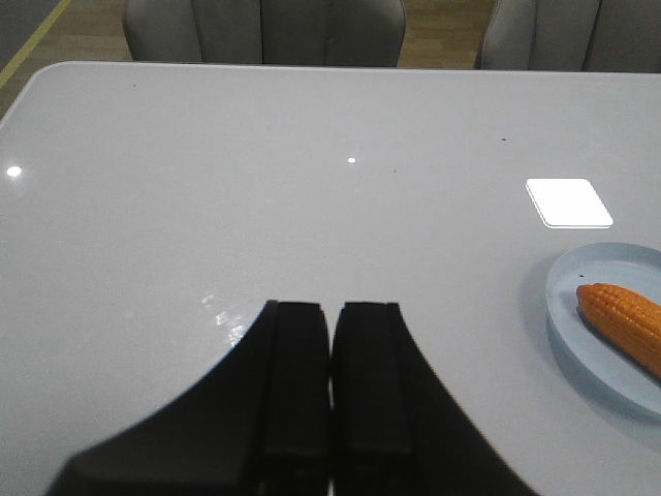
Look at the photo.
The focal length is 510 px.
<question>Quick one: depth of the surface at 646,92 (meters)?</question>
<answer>Roughly 0.768 meters.</answer>
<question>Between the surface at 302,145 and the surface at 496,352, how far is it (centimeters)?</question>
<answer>Roughly 34.4 centimeters.</answer>
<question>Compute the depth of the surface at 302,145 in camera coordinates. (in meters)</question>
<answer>Roughly 0.639 meters.</answer>
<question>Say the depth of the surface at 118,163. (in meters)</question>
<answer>Roughly 0.594 meters.</answer>
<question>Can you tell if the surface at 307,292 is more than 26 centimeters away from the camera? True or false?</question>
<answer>True.</answer>
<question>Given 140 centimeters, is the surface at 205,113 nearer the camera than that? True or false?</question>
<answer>True.</answer>
